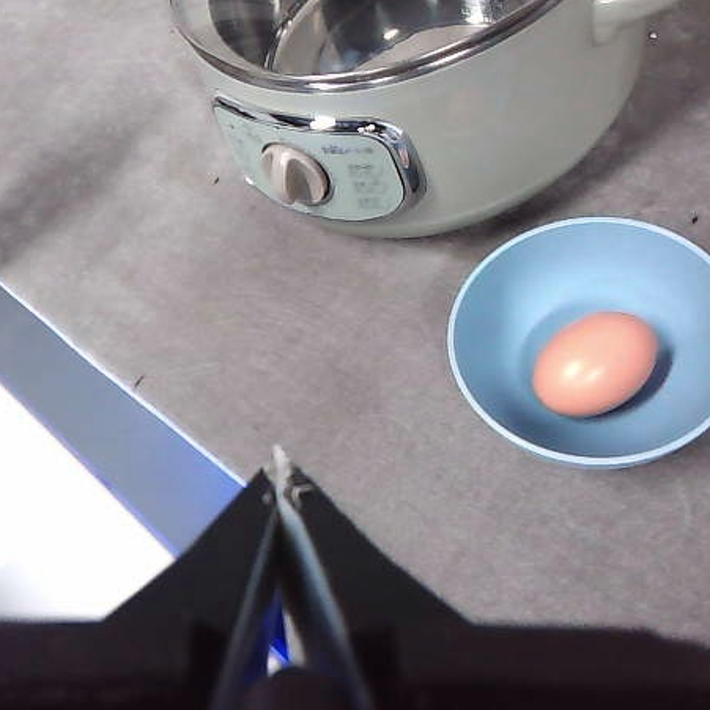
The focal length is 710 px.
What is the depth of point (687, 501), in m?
0.32
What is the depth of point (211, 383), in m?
0.43
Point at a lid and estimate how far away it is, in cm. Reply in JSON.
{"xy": [288, 30], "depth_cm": 46.4}
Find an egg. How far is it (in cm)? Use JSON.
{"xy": [595, 361], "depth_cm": 32.2}
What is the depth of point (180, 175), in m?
0.52
